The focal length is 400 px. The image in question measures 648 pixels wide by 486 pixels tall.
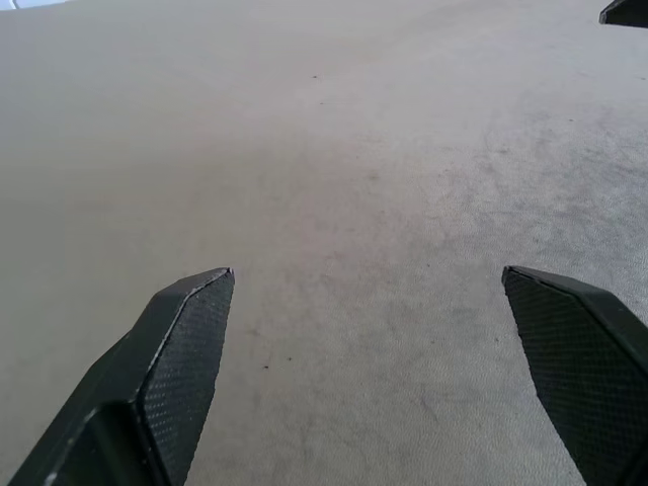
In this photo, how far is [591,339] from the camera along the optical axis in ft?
0.229

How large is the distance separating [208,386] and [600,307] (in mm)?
77

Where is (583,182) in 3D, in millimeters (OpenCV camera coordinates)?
(151, -36, 229)

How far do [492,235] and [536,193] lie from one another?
0.154ft

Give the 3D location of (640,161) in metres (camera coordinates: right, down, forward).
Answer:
(0.196, -0.052, 0.245)

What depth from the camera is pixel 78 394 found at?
59 mm

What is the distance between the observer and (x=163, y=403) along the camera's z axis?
64 mm

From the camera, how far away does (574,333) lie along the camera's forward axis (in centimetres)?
7.4

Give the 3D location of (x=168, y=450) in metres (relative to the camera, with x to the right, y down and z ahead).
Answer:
(-0.025, 0.033, 0.064)

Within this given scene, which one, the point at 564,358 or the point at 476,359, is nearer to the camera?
the point at 564,358

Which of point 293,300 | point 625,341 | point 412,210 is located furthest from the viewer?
point 412,210

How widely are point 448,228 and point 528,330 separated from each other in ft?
0.384

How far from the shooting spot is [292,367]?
0.503ft

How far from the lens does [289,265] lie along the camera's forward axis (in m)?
0.190

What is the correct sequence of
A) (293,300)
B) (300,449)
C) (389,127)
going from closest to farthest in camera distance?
(300,449) < (293,300) < (389,127)

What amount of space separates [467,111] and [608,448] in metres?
0.263

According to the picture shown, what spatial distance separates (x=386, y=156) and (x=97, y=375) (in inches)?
8.54

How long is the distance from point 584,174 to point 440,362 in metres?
0.163

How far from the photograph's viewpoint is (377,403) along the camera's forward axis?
0.142 metres

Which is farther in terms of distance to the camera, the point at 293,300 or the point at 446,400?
the point at 293,300

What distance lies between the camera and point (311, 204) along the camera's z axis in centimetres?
22.1

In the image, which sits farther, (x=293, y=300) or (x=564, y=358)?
(x=293, y=300)

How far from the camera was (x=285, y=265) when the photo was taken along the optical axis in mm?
190
